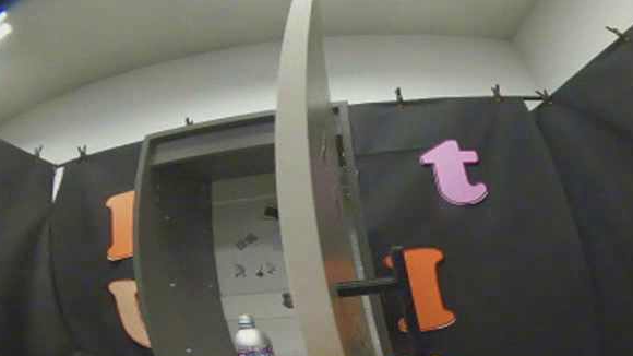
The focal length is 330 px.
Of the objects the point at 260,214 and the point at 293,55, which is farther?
the point at 260,214

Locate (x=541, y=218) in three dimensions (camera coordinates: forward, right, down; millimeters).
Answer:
(754, 615, 107)

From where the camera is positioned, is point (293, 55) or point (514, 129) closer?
point (293, 55)

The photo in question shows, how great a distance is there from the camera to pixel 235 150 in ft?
2.201

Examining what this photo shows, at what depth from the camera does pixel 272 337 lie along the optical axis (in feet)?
2.394

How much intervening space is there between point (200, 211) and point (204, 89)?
827 millimetres

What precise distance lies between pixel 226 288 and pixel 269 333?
0.170 meters

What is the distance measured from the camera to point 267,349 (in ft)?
1.686

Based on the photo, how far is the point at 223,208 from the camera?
877mm

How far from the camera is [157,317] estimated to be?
1.600ft

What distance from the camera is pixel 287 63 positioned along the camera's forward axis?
16.9 cm

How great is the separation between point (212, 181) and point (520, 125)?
91.9 centimetres

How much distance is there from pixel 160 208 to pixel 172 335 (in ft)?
0.905

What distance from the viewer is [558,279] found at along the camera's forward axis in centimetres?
67.3

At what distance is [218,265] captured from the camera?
818mm

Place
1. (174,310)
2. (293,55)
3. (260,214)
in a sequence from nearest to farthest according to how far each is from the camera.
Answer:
(293,55) < (174,310) < (260,214)

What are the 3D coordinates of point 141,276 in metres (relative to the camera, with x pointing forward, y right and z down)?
(0.484, -0.323, 0.162)

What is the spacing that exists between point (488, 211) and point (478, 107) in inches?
15.91

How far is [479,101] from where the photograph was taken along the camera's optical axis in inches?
38.10

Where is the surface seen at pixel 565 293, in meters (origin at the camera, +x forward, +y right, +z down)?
(0.650, 0.663, 0.334)

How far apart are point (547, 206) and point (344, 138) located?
0.639 meters

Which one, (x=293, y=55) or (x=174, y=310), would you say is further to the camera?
(x=174, y=310)

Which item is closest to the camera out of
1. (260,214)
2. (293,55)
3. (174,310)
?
(293,55)
